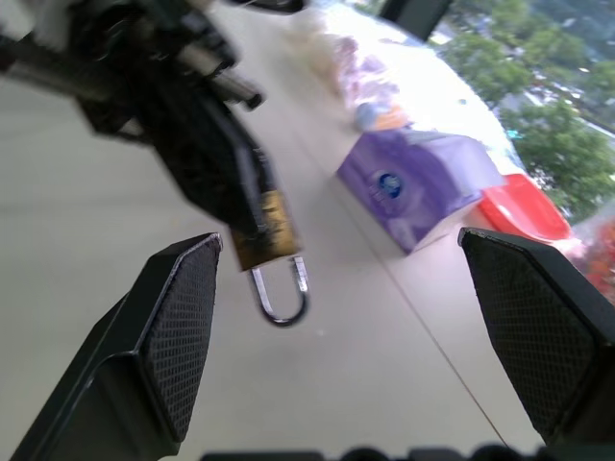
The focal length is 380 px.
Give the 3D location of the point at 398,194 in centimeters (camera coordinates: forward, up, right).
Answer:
(36.2, 3.4, 9.2)

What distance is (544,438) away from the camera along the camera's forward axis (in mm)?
69

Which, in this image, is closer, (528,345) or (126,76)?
(528,345)

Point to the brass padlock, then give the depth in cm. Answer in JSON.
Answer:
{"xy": [263, 230], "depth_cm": 13.0}

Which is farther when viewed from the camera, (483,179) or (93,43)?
(483,179)

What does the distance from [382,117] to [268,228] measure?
405 mm

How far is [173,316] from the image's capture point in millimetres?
69

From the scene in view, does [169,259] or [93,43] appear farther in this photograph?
[93,43]

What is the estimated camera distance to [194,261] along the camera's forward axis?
8.4 centimetres

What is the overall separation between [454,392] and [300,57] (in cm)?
51.1

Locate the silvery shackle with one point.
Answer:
(280, 295)

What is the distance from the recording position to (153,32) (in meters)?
0.120

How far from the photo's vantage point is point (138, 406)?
62mm

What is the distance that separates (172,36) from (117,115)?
1.52 inches

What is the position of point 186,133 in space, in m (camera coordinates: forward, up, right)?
(0.126, 0.032, -0.038)

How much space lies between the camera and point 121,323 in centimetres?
6.3

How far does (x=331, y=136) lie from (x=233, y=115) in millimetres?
364

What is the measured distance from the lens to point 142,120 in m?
0.131

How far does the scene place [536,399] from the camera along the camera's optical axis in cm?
7.1
